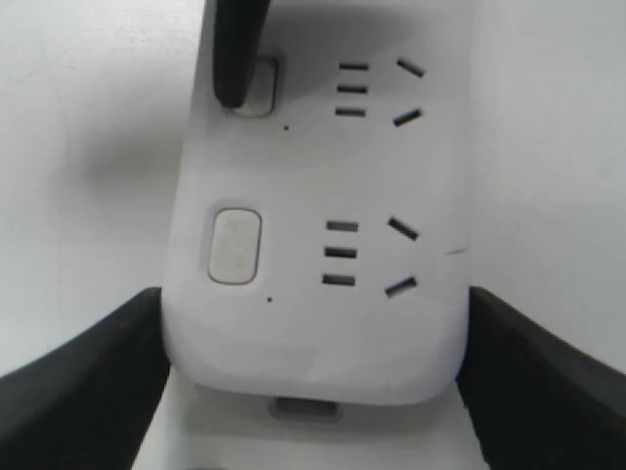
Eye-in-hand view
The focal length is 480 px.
Point [129, 41] closer than 10 cm to the lens?

No.

Need depth of point [201, 274] from the camera. Tell me briefly.

The camera is separated from point [201, 274] by 10.6 cm.

How much further from the camera does point [502, 137] appear to be than point [76, 383]? Answer in a sentence.

The camera's distance to point [502, 137] is greater than its distance to point [76, 383] by 7.1 cm.

Point [522, 401] — depth? Tell me briefly.

The camera depth at point [522, 401] is 9.1 cm.

From this vantage point, how far off is point [608, 100]? Answer in a sentence.

In this image, the depth of point [608, 100] is roughly 15.2 cm.

What depth does the camera see point [567, 194] at? Tell me briefly.

The camera depth at point [567, 194] is 14.5 cm.

